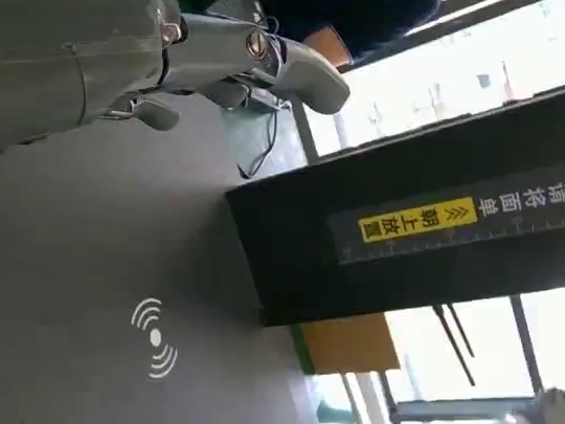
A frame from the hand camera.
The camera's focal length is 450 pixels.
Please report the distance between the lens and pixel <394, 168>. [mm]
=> The camera is 353 mm from pixel <394, 168>.
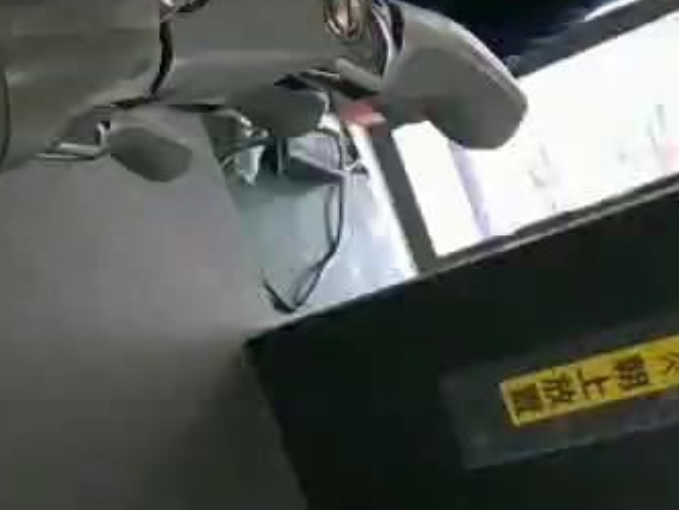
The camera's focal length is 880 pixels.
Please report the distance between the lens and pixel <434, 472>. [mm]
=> The camera is 395 mm from pixel <434, 472>.
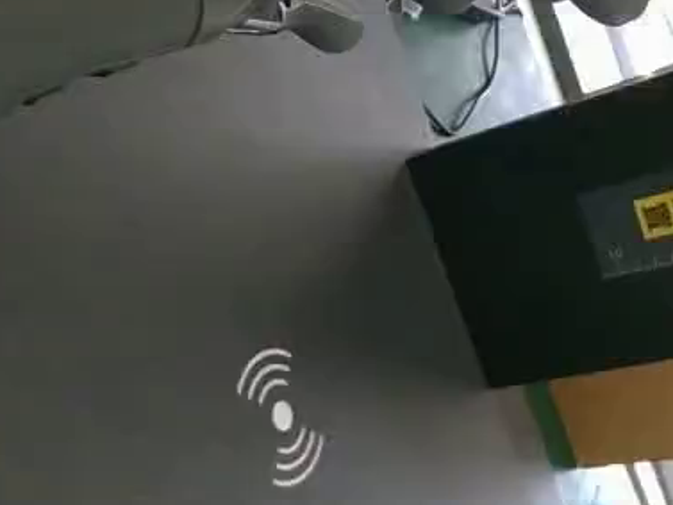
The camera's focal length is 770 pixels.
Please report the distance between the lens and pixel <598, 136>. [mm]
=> The camera is 344 mm from pixel <598, 136>.
